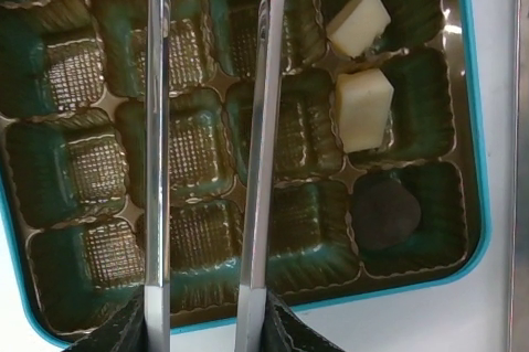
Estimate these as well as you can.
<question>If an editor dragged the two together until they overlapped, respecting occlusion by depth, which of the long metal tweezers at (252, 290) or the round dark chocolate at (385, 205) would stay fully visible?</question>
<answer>The long metal tweezers</answer>
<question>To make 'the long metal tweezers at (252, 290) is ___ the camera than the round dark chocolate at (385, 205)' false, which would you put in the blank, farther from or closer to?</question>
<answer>Farther from</answer>
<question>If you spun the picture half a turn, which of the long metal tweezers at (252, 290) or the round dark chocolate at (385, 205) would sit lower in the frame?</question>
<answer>The round dark chocolate</answer>
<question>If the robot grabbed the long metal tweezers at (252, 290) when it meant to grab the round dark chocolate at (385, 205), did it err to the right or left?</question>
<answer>Left</answer>
